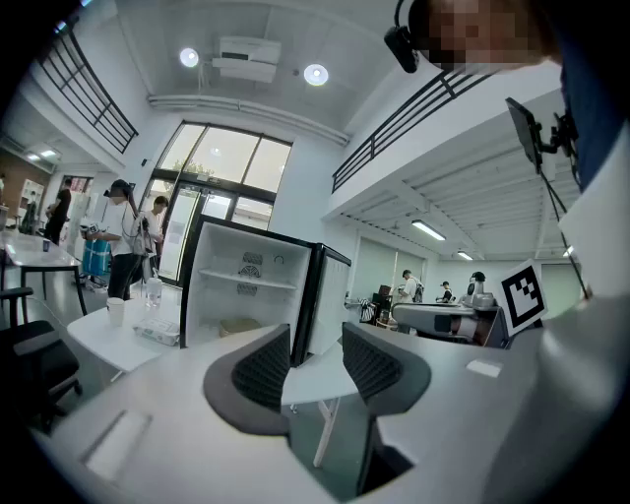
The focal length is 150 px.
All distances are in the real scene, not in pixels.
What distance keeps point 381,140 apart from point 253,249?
104.05 inches

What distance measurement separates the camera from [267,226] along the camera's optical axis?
3358mm

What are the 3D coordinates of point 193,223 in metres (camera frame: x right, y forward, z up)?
(-2.808, 2.847, 0.647)

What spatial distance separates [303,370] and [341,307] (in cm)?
36.7

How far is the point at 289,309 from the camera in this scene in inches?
22.51

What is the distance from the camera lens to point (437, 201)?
2.011 metres

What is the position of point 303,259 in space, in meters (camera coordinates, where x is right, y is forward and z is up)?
(-0.042, 0.548, -0.028)

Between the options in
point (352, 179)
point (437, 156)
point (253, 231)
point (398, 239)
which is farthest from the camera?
point (398, 239)

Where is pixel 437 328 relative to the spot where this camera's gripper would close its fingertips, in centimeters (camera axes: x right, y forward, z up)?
(12.5, 1.3, -3.0)

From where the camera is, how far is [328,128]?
3.199 metres

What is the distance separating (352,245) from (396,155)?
2.368m

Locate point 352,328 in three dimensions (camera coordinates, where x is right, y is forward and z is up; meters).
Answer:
(0.024, 0.086, -0.048)

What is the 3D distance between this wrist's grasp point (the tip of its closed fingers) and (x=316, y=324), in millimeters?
438

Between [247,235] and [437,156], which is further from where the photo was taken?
[437,156]

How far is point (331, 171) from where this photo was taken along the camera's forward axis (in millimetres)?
3558

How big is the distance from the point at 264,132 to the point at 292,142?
0.844m

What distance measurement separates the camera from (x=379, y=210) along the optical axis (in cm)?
288.9

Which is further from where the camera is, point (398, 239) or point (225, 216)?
point (398, 239)

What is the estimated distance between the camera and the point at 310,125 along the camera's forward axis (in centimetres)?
317.5

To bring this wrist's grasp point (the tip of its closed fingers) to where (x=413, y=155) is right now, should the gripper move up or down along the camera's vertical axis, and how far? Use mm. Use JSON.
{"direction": "up", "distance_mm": 1097}

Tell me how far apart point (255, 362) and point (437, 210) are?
322.3cm

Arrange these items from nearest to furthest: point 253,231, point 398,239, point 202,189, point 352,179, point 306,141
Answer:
point 253,231
point 352,179
point 202,189
point 306,141
point 398,239

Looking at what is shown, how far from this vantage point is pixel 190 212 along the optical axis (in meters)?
2.833

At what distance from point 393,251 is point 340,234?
1916mm

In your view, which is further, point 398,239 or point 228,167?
point 398,239

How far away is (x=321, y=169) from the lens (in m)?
3.487

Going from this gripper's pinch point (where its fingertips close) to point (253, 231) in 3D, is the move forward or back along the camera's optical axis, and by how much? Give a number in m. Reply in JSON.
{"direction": "forward", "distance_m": 0.345}
